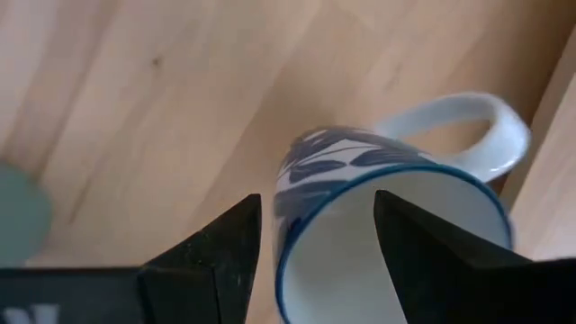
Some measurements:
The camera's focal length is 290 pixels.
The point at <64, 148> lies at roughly 7 inches from the camera.
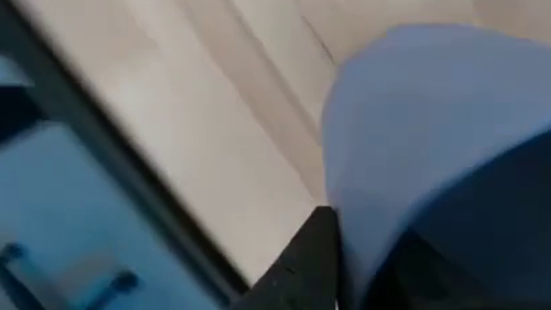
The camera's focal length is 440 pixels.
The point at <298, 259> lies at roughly 3 inches from the camera.
